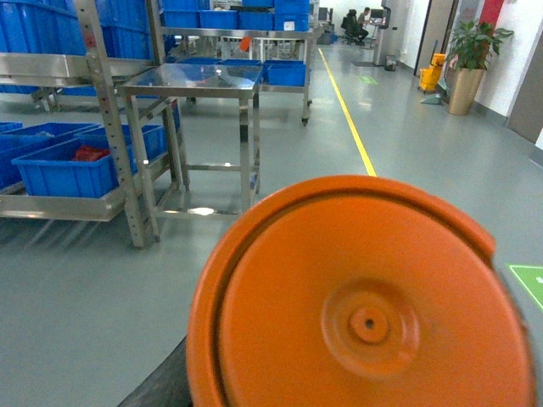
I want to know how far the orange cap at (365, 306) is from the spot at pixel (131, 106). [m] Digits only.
1.512
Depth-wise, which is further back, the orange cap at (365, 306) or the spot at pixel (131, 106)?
spot at pixel (131, 106)
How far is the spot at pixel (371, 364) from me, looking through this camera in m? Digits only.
0.079
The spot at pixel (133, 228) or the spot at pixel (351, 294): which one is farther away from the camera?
spot at pixel (133, 228)
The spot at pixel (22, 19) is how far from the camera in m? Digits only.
1.078
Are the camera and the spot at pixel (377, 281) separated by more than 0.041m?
yep
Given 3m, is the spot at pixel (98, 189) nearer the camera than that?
yep
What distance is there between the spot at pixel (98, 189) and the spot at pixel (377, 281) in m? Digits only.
1.545
